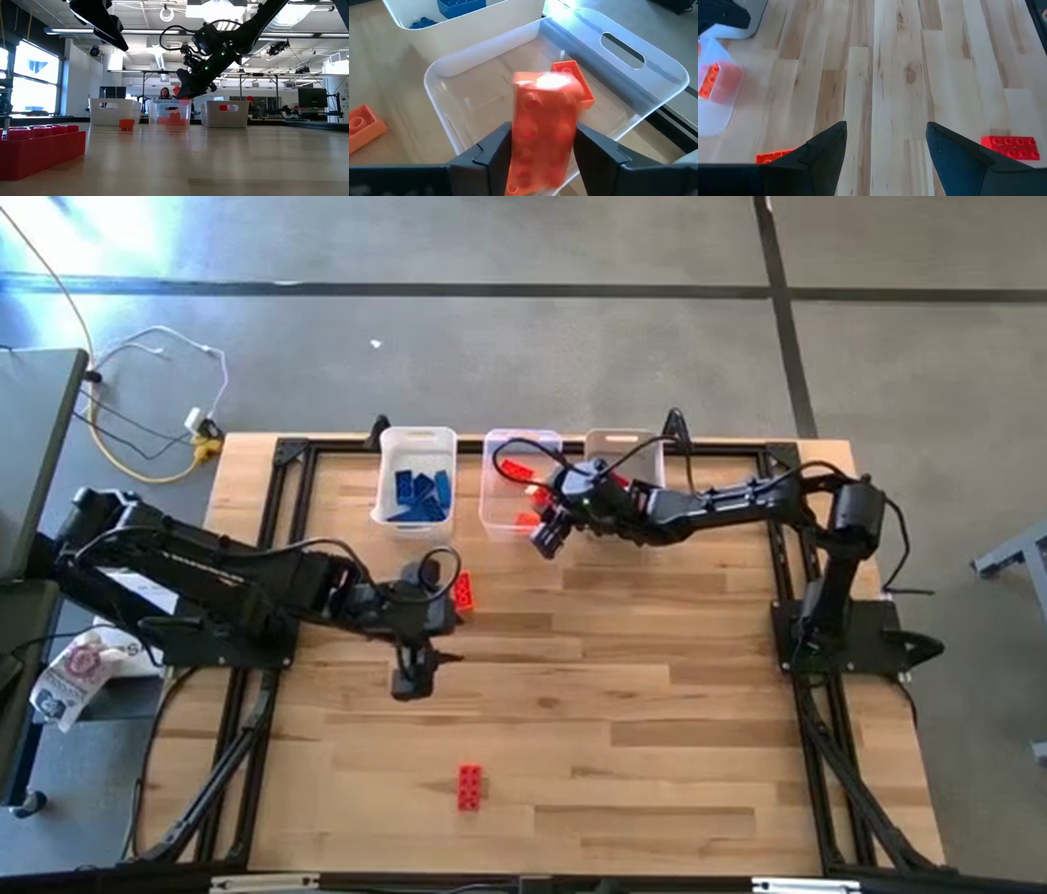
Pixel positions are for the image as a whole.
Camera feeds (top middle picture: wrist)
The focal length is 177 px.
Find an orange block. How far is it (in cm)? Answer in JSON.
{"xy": [543, 131], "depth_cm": 8.8}
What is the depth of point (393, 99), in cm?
22.2
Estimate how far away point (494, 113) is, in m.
0.22
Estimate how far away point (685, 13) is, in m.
2.04
